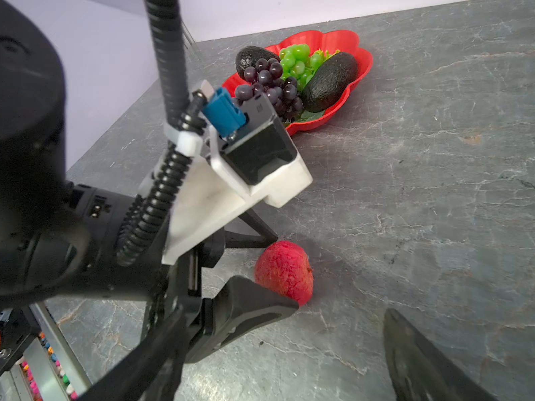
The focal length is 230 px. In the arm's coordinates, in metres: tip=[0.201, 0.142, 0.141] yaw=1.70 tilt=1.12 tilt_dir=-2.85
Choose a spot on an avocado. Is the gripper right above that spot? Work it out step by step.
Avocado: at (335, 74)
Spot straight below the gripper: (331, 345)
Offset right in the picture ≈ 0.053 m
Offset up in the picture ≈ 0.288 m
Picture right, in the arm's axes = (cos(yaw), sin(yaw)) = (cos(1.70), sin(1.70)) = (-0.129, 0.992)
Picture up, in the arm's axes = (-sin(yaw), cos(yaw)) = (-0.992, -0.129)
Move = offset right × picture right + offset up × picture up = 0.053 × (-0.129, 0.992) + 0.288 × (-0.992, -0.129) = (-0.293, 0.015) m
New position = tip + move = (0.201, 0.142) + (-0.293, 0.015) = (-0.092, 0.157) m
Distance to move = √((-0.293)² + 0.015²) = 0.293 m
Lined up (within 0.02 m)? 0.293 ≥ 0.02, so no
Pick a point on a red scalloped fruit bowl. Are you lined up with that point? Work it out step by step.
Red scalloped fruit bowl: at (342, 39)
Spot straight below the gripper: (331, 345)
Offset right in the picture ≈ 0.078 m
Offset up in the picture ≈ 0.389 m
Picture right, in the arm's axes = (cos(yaw), sin(yaw)) = (cos(1.70), sin(1.70)) = (-0.129, 0.992)
Picture up, in the arm's axes = (-sin(yaw), cos(yaw)) = (-0.992, -0.129)
Move = offset right × picture right + offset up × picture up = 0.078 × (-0.129, 0.992) + 0.389 × (-0.992, -0.129) = (-0.396, 0.027) m
New position = tip + move = (0.201, 0.142) + (-0.396, 0.027) = (-0.195, 0.169) m
Distance to move = √((-0.396)² + 0.027²) = 0.397 m
Lined up (within 0.02 m)? 0.397 ≥ 0.02, so no
